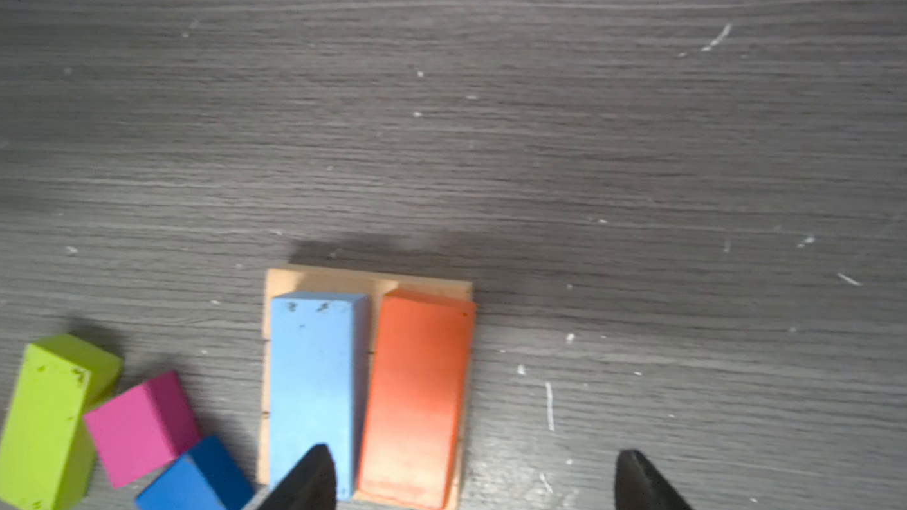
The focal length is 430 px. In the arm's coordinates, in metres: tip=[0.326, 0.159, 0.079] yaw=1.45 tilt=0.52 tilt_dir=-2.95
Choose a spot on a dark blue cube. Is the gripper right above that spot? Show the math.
Dark blue cube: at (199, 494)
Where the gripper would land: (506, 370)
Error right in the image ≈ -0.115 m
Error up in the image ≈ -0.045 m
Image right, in the arm's axes = (cos(yaw), sin(yaw)) = (cos(1.45), sin(1.45)) = (0.121, 0.993)
Image up, in the arm's axes = (-sin(yaw), cos(yaw)) = (-0.993, 0.121)
Move = error right · image right + error up · image up = -0.115 · (0.121, 0.993) + (-0.045) · (-0.993, 0.121) = (0.031, -0.120) m
Target = tip + move = (0.326, 0.159) + (0.031, -0.120) = (0.357, 0.039) m
Length of the move = √(0.031² + (-0.120)²) = 0.124 m
Lined up (within 0.02 m)? 0.124 ≥ 0.02, so no
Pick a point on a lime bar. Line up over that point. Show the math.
Lime bar: at (66, 379)
Where the gripper would land: (506, 370)
Error right in the image ≈ -0.174 m
Error up in the image ≈ -0.007 m
Image right, in the arm's axes = (cos(yaw), sin(yaw)) = (cos(1.45), sin(1.45)) = (0.121, 0.993)
Image up, in the arm's axes = (-sin(yaw), cos(yaw)) = (-0.993, 0.121)
Move = error right · image right + error up · image up = -0.174 · (0.121, 0.993) + (-0.007) · (-0.993, 0.121) = (-0.014, -0.174) m
Target = tip + move = (0.326, 0.159) + (-0.014, -0.174) = (0.312, -0.015) m
Length of the move = √((-0.014)² + (-0.174)²) = 0.175 m
Lined up before the move (within 0.02 m)? 0.175 ≥ 0.02, so no
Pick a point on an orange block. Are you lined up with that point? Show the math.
Orange block: at (422, 350)
Where the gripper would land: (506, 370)
Error right in the image ≈ -0.023 m
Error up in the image ≈ 0.013 m
Image right, in the arm's axes = (cos(yaw), sin(yaw)) = (cos(1.45), sin(1.45)) = (0.121, 0.993)
Image up, in the arm's axes = (-sin(yaw), cos(yaw)) = (-0.993, 0.121)
Move = error right · image right + error up · image up = -0.023 · (0.121, 0.993) + 0.013 · (-0.993, 0.121) = (-0.016, -0.021) m
Target = tip + move = (0.326, 0.159) + (-0.016, -0.021) = (0.310, 0.138) m
Length of the move = √((-0.016)² + (-0.021)²) = 0.026 m
Lined up (within 0.02 m)? 0.026 ≥ 0.02, so no
